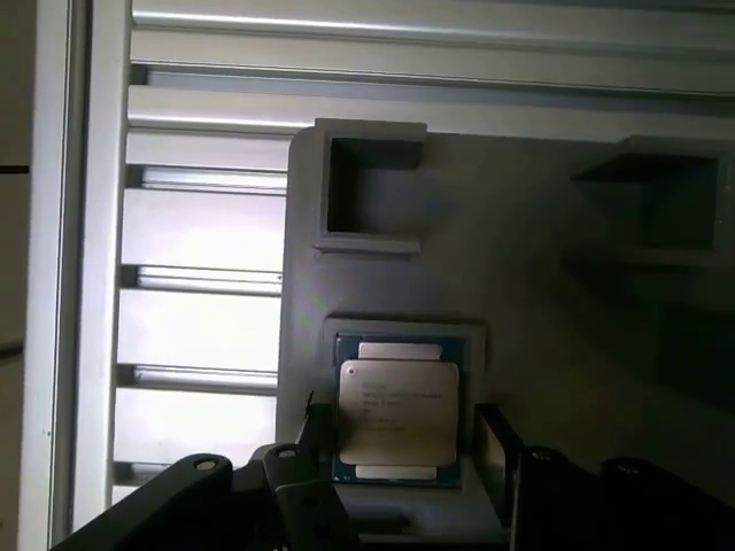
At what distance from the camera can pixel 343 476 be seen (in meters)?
0.162

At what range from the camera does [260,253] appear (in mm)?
178

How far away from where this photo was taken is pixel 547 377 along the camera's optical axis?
17.3 centimetres

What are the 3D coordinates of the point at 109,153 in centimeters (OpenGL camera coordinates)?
(-10.2, 5.0, -17.7)

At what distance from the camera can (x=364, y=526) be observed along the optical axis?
17.3cm

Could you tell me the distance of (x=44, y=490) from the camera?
0.179 meters

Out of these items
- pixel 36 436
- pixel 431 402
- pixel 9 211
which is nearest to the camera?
pixel 431 402

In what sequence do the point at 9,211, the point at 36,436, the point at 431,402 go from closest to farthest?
the point at 431,402 < the point at 36,436 < the point at 9,211

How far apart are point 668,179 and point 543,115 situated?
5.0 centimetres

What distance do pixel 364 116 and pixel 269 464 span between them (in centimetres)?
12.9

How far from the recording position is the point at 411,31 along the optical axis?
176mm

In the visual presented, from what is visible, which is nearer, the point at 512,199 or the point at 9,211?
the point at 512,199

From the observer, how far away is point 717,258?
0.435ft

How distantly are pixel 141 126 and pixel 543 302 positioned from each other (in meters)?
0.171

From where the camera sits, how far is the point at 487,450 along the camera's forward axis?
13.8 cm

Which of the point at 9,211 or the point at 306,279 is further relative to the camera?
the point at 9,211

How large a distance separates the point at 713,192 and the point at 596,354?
6.8cm

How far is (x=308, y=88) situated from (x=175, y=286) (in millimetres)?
94

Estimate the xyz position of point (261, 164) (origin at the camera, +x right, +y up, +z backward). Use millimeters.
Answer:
(-42, 45, -177)

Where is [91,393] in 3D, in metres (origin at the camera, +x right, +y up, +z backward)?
(-0.111, -0.045, -0.179)

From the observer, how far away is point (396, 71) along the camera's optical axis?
17.6 cm

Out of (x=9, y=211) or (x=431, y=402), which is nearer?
(x=431, y=402)
